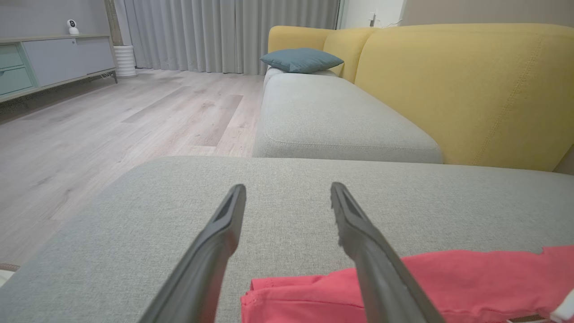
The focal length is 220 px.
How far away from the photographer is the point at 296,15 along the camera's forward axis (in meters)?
3.15

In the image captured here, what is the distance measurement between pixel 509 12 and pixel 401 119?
59.8 cm

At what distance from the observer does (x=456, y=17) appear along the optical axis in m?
1.02

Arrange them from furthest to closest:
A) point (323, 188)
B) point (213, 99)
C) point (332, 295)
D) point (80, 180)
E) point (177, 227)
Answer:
point (213, 99) → point (80, 180) → point (323, 188) → point (177, 227) → point (332, 295)

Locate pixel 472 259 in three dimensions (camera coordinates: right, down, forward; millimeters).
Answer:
(185, 87, 211)

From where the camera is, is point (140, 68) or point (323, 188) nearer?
point (323, 188)

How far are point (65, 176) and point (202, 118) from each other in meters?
0.90

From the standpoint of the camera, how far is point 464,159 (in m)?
0.63

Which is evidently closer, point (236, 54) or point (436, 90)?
point (436, 90)

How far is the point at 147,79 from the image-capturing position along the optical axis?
2717 millimetres

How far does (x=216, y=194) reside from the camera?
32.3 centimetres

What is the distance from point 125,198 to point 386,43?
131.4cm

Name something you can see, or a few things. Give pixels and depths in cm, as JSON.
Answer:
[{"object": "teal pillow", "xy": [301, 61], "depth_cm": 154.0}, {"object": "wood floor", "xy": [112, 121], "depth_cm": 150.4}]

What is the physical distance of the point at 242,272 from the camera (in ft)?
0.71

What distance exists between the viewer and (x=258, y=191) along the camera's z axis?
0.33m

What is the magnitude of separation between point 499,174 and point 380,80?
87.1cm

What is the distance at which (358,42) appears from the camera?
1487 millimetres

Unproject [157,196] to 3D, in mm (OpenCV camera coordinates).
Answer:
(-190, 36, 318)
